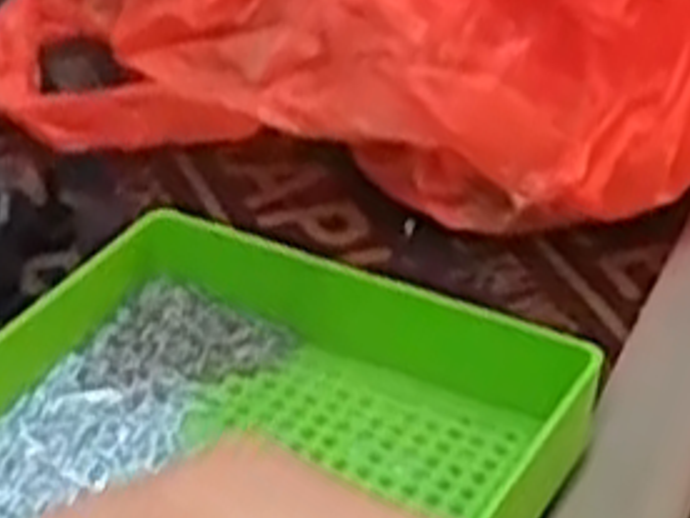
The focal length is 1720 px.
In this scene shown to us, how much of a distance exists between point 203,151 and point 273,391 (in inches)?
5.65

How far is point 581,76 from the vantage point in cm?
55.9

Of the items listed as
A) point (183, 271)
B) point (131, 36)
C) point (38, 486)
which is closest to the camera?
point (38, 486)

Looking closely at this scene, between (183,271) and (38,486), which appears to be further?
(183,271)

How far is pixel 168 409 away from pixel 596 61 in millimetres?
185

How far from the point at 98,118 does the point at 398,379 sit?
6.86 inches

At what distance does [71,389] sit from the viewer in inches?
18.79

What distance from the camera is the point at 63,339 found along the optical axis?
497 millimetres

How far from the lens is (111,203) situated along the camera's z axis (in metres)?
0.585

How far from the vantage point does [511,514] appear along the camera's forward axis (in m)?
0.486

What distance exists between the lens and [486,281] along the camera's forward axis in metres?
0.552

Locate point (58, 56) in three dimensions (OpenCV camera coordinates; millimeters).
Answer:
(-114, -81, 684)

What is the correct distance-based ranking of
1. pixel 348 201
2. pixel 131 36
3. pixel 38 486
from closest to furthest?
pixel 38 486, pixel 348 201, pixel 131 36

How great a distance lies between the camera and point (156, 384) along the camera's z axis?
48.2 cm

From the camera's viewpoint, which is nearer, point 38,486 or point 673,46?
point 38,486

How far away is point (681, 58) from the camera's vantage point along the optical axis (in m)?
0.537

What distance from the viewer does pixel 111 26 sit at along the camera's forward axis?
683 millimetres

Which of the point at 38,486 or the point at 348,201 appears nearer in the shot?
the point at 38,486

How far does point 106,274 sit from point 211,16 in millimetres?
163

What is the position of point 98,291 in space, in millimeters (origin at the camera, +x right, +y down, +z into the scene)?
(-72, 10, 505)

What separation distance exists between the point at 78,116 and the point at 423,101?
13.0 cm

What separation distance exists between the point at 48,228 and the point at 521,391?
18.0 centimetres

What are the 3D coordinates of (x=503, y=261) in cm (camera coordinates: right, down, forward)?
(5.2, 0.1, 56.5)
